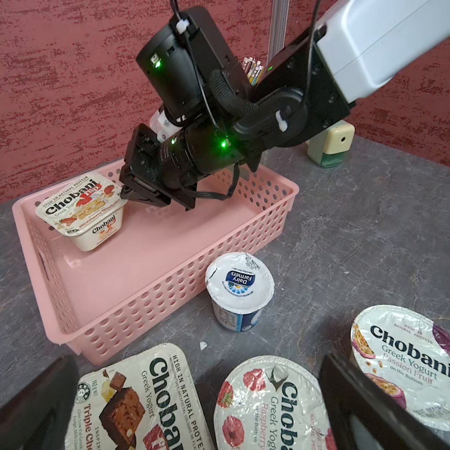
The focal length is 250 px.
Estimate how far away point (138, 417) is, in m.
0.212
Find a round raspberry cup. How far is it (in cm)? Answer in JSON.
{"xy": [266, 405], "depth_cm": 20.8}
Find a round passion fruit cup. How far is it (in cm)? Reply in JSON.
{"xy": [414, 365], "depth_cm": 21.7}
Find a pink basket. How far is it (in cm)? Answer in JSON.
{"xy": [153, 296], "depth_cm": 28.4}
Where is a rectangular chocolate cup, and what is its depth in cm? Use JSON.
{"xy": [137, 405], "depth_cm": 21.9}
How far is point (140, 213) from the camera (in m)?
0.460
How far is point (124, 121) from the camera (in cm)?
61.0
